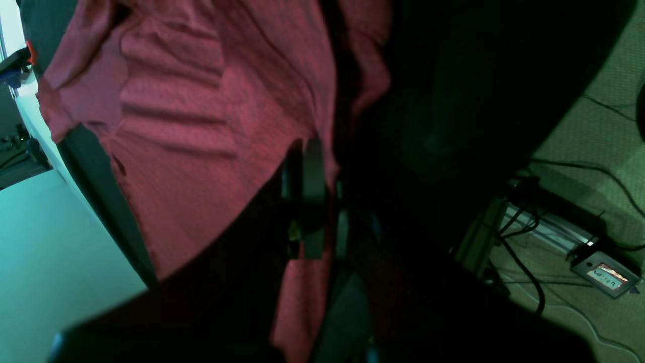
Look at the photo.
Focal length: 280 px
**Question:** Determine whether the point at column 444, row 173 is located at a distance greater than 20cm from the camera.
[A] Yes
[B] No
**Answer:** B

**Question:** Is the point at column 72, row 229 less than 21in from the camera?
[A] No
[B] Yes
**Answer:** A

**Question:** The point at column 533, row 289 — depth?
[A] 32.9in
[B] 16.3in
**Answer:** A

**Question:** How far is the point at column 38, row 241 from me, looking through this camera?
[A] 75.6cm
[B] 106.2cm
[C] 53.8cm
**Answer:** A

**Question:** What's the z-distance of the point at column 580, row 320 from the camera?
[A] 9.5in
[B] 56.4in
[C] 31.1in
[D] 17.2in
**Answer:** C

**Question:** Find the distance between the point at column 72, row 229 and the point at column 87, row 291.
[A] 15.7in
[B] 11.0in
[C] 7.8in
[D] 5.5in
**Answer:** C

